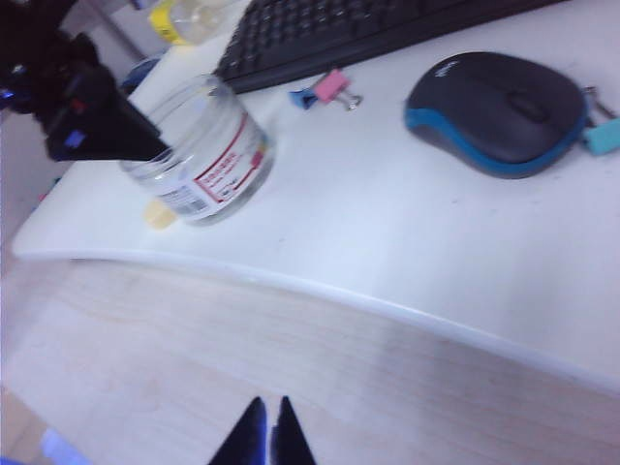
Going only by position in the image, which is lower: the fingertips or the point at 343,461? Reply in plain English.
In the image, the point at 343,461 appears lower than the fingertips.

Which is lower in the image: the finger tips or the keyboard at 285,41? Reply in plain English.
The finger tips are lower in the image.

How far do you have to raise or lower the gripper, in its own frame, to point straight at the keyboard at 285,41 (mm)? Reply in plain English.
17 millimetres up.

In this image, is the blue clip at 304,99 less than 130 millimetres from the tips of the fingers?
no

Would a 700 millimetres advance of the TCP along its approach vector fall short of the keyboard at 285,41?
no

